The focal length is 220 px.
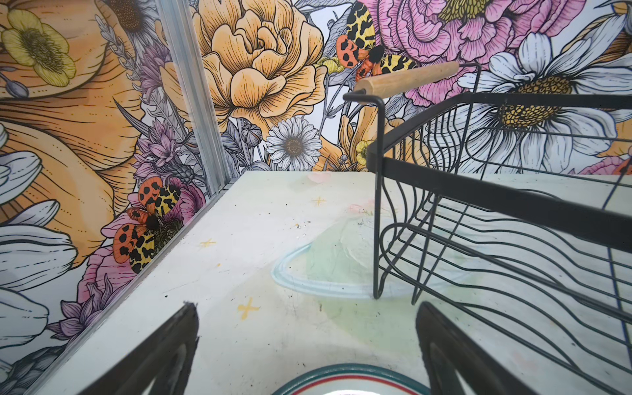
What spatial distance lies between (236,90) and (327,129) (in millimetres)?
207

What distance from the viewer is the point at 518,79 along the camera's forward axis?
1.264ft

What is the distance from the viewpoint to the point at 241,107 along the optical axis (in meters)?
0.487

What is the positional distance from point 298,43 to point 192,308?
1.461ft

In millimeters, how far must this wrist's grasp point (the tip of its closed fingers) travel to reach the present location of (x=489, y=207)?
109

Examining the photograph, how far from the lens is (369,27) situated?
38.7cm

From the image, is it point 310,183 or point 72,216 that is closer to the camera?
point 72,216

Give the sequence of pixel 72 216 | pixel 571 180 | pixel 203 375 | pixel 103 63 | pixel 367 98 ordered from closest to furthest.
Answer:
pixel 367 98
pixel 203 375
pixel 72 216
pixel 103 63
pixel 571 180

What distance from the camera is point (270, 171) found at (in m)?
0.542

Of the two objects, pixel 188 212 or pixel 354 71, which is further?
pixel 188 212

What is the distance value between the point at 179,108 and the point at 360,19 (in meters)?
0.372

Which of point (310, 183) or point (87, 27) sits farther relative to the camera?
point (310, 183)

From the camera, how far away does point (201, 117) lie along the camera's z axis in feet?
1.564

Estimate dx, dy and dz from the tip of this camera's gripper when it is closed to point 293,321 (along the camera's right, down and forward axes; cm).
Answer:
(-1.4, 7.4, 13.1)

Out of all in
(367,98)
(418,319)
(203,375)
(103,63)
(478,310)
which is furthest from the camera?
(103,63)

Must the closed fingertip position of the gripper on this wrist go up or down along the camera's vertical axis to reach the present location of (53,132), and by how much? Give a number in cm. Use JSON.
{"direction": "up", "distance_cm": 11.2}

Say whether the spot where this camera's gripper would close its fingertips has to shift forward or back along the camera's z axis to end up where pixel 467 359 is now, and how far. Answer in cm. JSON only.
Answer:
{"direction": "back", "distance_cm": 2.6}

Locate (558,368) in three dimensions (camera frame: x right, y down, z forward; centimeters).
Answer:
(19.9, 13.3, 17.7)

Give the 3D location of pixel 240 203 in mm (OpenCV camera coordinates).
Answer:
(-129, 24, 425)

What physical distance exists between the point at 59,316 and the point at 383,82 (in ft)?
1.381

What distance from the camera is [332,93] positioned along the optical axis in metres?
0.444

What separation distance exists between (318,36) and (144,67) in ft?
0.980

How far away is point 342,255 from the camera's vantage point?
296mm

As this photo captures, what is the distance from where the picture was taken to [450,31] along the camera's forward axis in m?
0.372

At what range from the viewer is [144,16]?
36.2cm

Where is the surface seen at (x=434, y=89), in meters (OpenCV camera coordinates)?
(0.234, -0.176, 0.412)

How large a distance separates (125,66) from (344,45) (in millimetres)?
355
